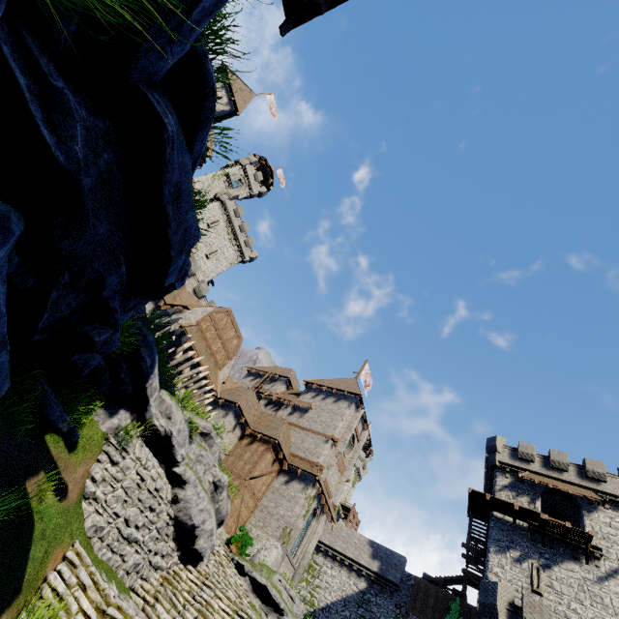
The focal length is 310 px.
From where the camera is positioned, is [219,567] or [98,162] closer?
[98,162]

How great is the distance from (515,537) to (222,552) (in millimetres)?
23881

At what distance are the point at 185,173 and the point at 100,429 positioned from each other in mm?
8484

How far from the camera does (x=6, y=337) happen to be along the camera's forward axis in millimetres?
3602

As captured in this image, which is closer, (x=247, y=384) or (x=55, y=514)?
(x=55, y=514)

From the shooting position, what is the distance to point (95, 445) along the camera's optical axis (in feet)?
28.8

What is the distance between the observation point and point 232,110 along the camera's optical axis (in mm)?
30891

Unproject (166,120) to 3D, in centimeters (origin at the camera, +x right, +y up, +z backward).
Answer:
(-155, 206, -337)

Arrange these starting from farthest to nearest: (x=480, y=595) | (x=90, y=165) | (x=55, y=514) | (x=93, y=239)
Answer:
(x=480, y=595), (x=55, y=514), (x=93, y=239), (x=90, y=165)

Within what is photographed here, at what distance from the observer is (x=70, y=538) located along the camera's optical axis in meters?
7.60

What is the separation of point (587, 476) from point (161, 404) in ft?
119

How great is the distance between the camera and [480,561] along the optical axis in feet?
90.7

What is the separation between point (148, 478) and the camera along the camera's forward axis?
10.2 m

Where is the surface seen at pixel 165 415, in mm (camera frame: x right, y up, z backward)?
(-4985, -3676, -10742)

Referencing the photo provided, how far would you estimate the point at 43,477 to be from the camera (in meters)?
6.61

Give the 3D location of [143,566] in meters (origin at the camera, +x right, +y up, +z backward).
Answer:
(-5.75, -8.91, -10.73)

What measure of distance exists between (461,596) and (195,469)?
32356 millimetres

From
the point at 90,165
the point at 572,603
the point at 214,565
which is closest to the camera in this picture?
the point at 90,165

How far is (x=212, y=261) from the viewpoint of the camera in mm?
46719

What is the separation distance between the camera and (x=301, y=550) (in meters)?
24.0

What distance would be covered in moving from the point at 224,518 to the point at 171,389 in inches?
294

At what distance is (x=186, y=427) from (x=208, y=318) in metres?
11.7

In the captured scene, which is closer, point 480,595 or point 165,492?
point 165,492
